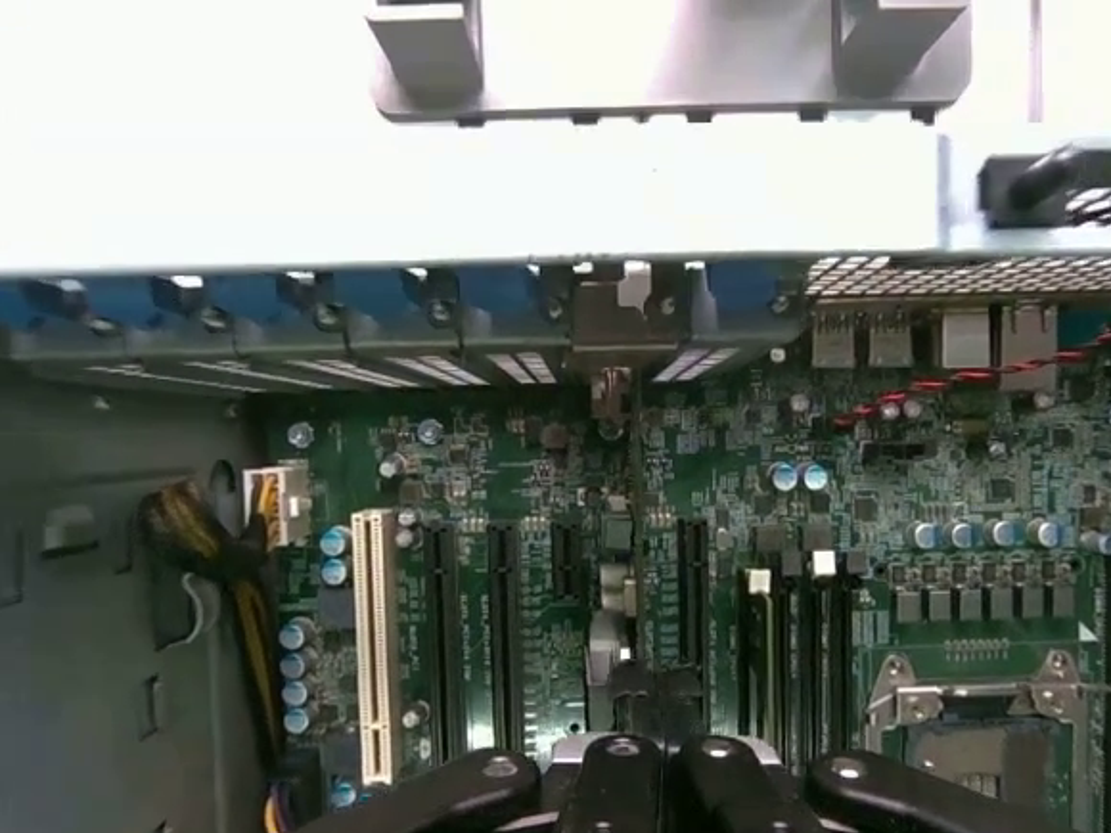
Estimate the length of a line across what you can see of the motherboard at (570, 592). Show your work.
Actual span ≈ 27.6 cm
Edges: (280, 582), (1109, 611)
Apparent span = √((1109 - 280)² + (611 - 582)²) = 830 px
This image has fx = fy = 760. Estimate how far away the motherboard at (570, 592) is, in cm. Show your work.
Distance = focal length · actual span / apparent span = 760 · 27.6 / 830 = 25.3 cm
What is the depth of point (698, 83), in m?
0.259
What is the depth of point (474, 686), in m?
0.247
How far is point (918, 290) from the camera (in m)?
0.204
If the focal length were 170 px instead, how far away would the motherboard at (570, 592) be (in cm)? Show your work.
Distance = focal length · actual span / apparent span = 170 · 27.6 / 830 = 5.7 cm
